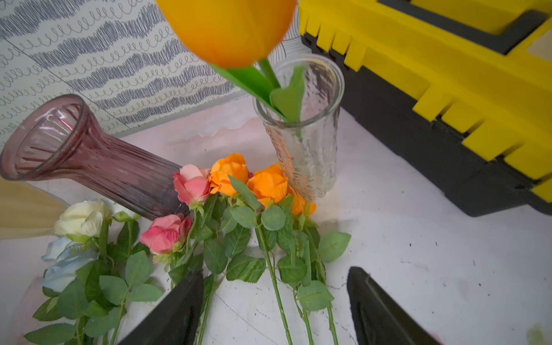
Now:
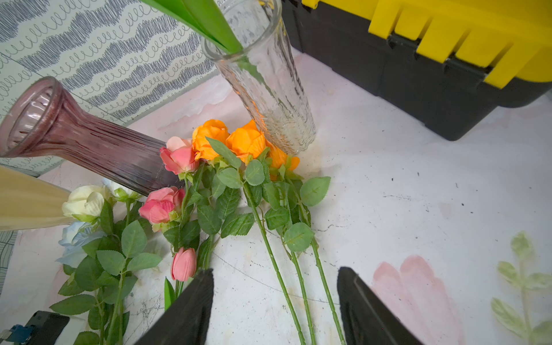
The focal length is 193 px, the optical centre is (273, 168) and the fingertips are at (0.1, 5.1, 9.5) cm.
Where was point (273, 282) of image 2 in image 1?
[280, 338]
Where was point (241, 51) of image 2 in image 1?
[299, 122]
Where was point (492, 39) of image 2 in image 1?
[545, 158]
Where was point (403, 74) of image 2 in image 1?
[434, 150]
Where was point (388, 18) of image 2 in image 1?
[436, 105]
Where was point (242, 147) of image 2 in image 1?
[264, 190]
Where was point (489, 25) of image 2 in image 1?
[545, 145]
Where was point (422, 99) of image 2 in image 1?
[448, 175]
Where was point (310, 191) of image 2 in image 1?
[328, 245]
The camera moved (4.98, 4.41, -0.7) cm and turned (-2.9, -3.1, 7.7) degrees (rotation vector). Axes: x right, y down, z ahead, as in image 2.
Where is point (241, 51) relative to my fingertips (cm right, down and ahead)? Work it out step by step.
In image 1: (299, 122)
Lens distortion: small
Corrected for the turn = (299, 122) rotated by (2.9, 3.1, -7.7) degrees = (303, 107)
Shift in x = 303 - 241 = 62 px
Pixels from centre = 303 - 273 = 30 px
Depth = (focal length * move right - pixels from centre * move ahead) / shift = (193 * 4.98 - 30 * (-0.7)) / 62 = (961.14 - (-21)) / 62 = 982.14 / 62 = 15.8 cm
Right of the camera ~ -2.6 cm
Down from the camera ~ -8.9 cm
From the fingertips = (right, down, depth) - fingertips = (-2.6, -8.9, 15.8) - (0.1, 5.1, 9.5) = (-2.7, -14.0, 6.3) cm
Is that point where the fingertips would close? no
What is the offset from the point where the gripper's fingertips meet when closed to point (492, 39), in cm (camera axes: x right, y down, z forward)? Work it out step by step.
In image 1: (545, 158)
Lens distortion: small
Corrected for the turn = (545, 158) rotated by (2.9, 3.1, -7.7) degrees = (577, 106)
Shift in x = 577 - 492 = 85 px
Pixels from centre = 577 - 273 = 304 px
Depth = (focal length * move right - pixels from centre * move ahead) / shift = (193 * 4.98 - 304 * (-0.7)) / 85 = (961.14 - (-212.8)) / 85 = 1173.94 / 85 = 13.8 cm
Right of the camera ~ 15.7 cm
Down from the camera ~ -8.6 cm
From the fingertips = (right, down, depth) - fingertips = (15.7, -8.6, 13.8) - (0.1, 5.1, 9.5) = (15.6, -13.7, 4.3) cm
Is that point where the fingertips would close? no
